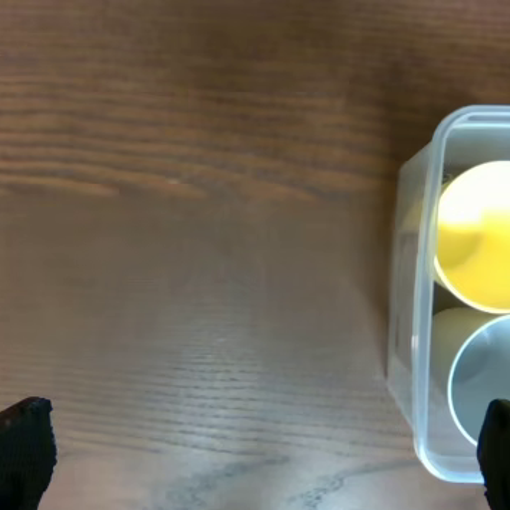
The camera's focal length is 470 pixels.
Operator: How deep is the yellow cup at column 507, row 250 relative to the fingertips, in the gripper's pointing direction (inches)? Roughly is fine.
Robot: Approximately 6 inches
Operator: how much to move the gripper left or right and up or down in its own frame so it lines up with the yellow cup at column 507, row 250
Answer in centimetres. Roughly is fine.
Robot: 14 centimetres to the right, 4 centimetres down
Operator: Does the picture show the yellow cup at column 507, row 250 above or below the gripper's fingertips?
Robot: Above
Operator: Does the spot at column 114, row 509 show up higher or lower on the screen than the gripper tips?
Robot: Lower
